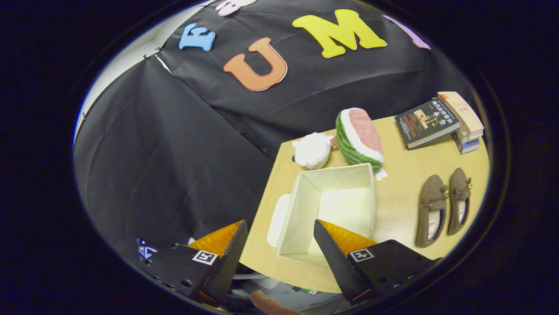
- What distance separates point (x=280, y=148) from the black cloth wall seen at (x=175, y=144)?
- ~68.3 centimetres
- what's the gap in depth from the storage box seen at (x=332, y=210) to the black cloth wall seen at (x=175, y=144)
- ~25.6 centimetres
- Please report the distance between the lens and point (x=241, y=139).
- ~94.4 centimetres
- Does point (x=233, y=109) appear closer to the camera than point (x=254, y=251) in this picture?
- no
